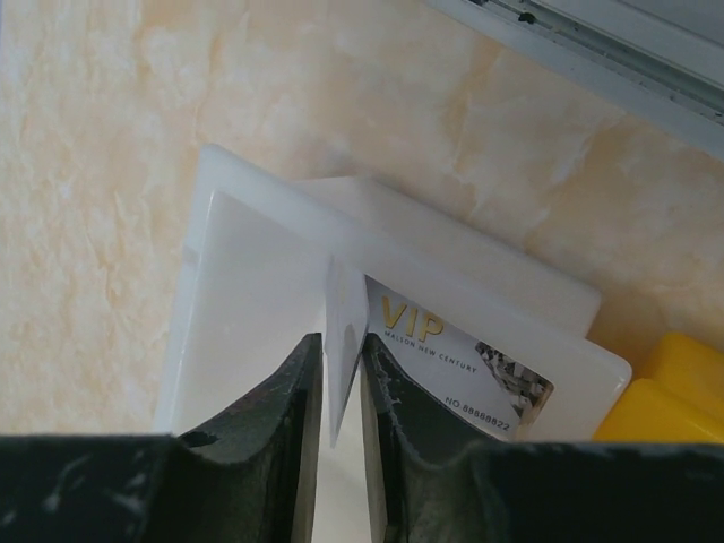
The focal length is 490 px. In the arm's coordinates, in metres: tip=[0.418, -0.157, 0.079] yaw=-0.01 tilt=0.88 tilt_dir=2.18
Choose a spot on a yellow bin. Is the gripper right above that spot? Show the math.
Yellow bin: at (698, 401)
Spot straight below the gripper: (394, 318)
Gap right in the image ≈ 0.090 m
Gap up in the image ≈ 0.003 m
Image right, in the arm's axes = (cos(yaw), sin(yaw)) = (cos(-0.01), sin(-0.01)) = (1.000, -0.010)
Image up, in the arm's axes = (-sin(yaw), cos(yaw)) = (0.010, 1.000)
Move = gap right · image right + gap up · image up = 0.090 · (1.000, -0.010) + 0.003 · (0.010, 1.000) = (0.090, 0.002) m
Target = tip + move = (0.418, -0.157) + (0.090, 0.002) = (0.508, -0.155) m
Distance to move = √(0.090² + 0.002²) = 0.090 m
Lined up (within 0.02 m)? 0.090 ≥ 0.02, so no
